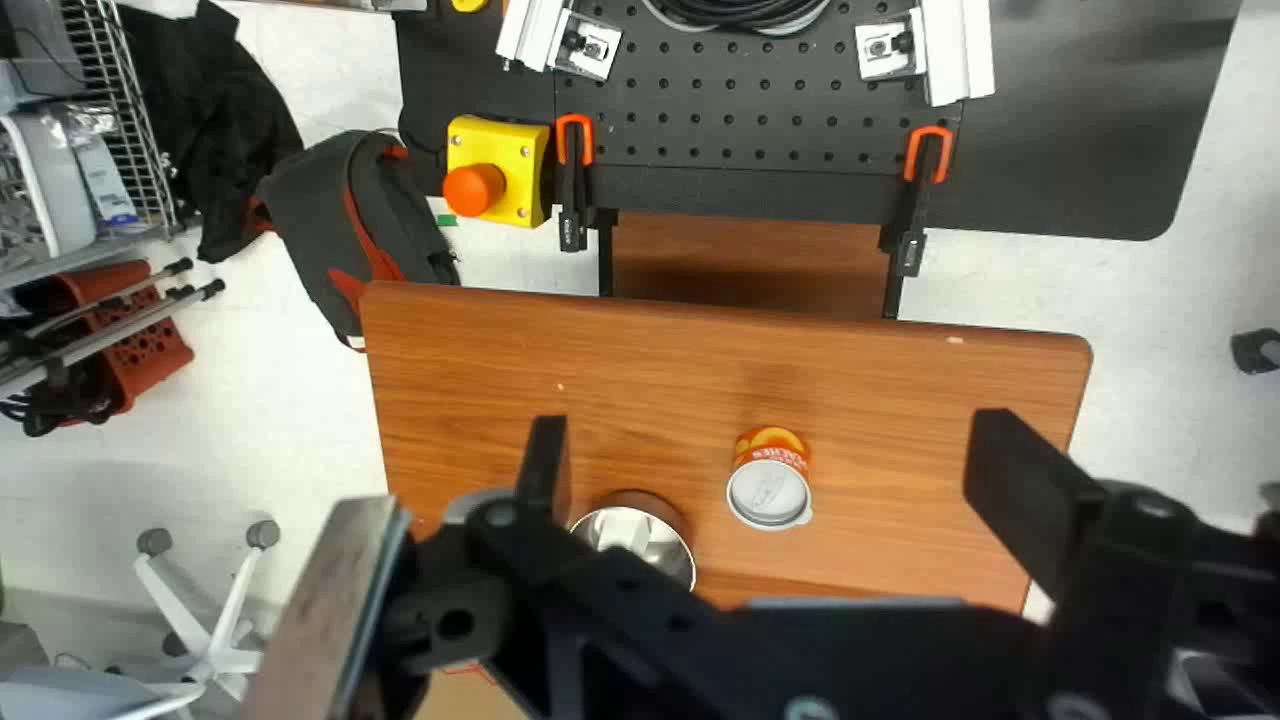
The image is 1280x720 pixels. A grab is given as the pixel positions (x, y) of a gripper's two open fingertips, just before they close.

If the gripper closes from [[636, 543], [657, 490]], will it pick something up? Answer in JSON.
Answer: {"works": true}

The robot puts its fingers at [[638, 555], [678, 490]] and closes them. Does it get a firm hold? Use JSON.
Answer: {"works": true}

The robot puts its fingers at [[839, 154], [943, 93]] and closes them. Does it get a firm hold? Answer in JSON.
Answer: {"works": false, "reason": "misses"}

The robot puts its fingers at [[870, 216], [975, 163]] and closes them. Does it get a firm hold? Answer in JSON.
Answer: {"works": true}

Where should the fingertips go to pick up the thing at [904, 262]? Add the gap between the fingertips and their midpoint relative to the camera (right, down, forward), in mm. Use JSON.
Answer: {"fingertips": [[888, 197], [938, 199]], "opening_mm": 36, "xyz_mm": [203, -123, 549]}

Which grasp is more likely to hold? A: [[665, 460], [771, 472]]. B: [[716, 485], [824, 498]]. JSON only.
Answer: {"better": "B", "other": "finger_hits_object"}

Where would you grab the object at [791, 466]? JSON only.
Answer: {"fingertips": [[718, 469], [825, 486]]}

